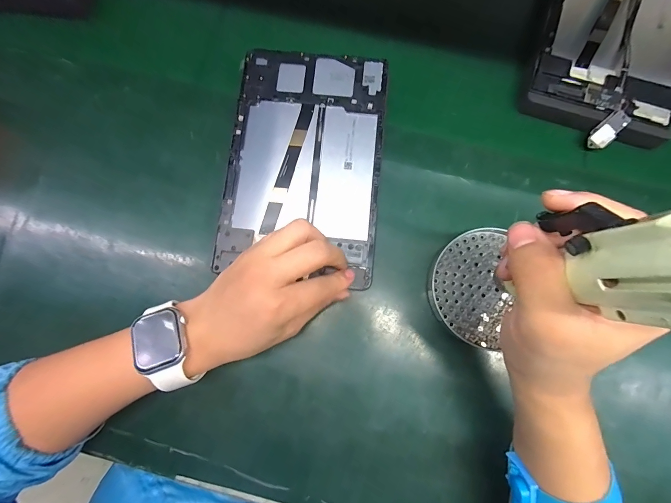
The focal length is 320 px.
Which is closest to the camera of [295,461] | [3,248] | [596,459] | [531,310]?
[531,310]

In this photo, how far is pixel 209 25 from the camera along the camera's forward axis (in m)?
0.391

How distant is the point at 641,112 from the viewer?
331 millimetres

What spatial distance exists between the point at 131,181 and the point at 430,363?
0.362m

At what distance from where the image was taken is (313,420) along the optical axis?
11.77 inches

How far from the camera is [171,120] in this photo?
0.348 metres

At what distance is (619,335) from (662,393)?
0.229 m

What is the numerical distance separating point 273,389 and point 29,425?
0.591ft

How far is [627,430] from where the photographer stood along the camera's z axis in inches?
11.70

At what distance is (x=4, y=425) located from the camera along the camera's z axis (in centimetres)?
22.7

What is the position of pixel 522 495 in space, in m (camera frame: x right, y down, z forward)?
(0.131, 0.171, 0.222)

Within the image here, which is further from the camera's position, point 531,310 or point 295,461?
point 295,461

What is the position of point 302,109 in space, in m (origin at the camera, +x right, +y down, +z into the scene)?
(-0.034, -0.145, 0.325)

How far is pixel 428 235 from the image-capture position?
0.329m

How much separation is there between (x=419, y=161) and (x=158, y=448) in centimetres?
38.0

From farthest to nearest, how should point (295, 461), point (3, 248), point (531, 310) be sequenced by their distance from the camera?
point (3, 248) → point (295, 461) → point (531, 310)

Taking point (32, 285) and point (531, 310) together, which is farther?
point (32, 285)

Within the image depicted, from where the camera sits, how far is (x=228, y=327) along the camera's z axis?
0.794 feet

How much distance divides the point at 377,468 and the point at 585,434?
6.76 inches

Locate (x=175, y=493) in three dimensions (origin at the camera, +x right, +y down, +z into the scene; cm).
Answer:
(-16.9, 25.6, 33.5)

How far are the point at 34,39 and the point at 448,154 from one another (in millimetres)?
483

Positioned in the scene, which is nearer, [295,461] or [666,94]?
[295,461]

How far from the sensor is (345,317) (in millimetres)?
318
